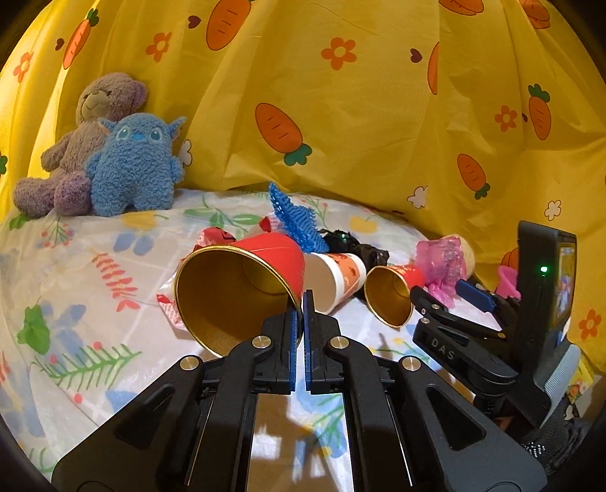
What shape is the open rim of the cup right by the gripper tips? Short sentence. The rim is round.
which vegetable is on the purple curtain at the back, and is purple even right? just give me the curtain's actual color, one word Yellow
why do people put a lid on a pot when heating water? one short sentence A lid traps heat so the water boils faster.
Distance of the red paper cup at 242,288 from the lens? Around 16.2 centimeters
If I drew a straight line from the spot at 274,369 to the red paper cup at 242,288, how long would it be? Around 9.8 centimeters
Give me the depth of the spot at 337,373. Around 6.8 centimeters
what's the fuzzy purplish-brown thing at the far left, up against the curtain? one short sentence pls It's a teddy bear.
